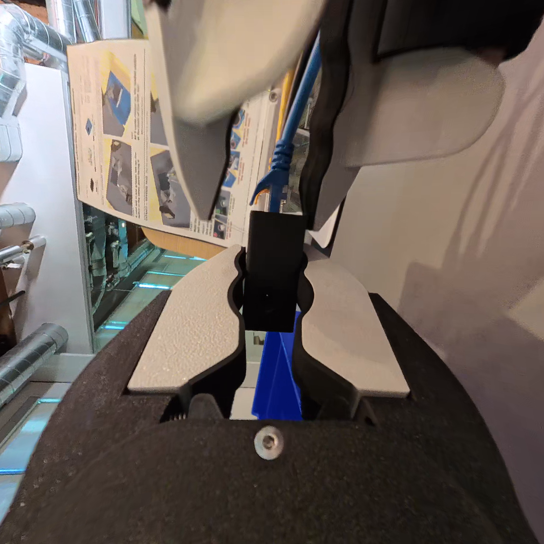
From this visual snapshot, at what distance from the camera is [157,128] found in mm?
405

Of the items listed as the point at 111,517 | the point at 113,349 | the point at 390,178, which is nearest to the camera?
the point at 111,517

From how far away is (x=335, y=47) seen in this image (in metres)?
0.085

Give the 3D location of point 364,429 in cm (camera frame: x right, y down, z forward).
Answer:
(1.9, 3.2, 5.3)

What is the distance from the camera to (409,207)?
0.258 m

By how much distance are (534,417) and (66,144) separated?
316.7cm

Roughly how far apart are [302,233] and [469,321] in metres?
0.160

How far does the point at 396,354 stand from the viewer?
0.239 feet

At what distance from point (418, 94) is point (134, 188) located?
486 mm

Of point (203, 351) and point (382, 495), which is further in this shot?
point (203, 351)

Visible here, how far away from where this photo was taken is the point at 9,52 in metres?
1.846

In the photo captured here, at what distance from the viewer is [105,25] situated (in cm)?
293.6

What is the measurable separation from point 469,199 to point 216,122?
205mm

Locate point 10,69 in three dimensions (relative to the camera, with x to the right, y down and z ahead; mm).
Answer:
(-1967, -1532, 1882)

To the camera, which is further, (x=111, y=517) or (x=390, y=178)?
(x=390, y=178)

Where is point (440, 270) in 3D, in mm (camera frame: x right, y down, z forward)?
(141, -2, 214)

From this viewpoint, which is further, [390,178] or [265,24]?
[390,178]

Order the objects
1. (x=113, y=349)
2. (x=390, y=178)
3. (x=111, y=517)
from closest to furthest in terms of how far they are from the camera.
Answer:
(x=111, y=517) → (x=113, y=349) → (x=390, y=178)

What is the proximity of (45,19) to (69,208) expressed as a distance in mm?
2257

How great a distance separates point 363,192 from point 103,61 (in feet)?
1.537

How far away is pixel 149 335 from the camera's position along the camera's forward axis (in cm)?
7.7

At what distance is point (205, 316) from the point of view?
8.3 centimetres

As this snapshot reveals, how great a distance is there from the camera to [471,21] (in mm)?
62
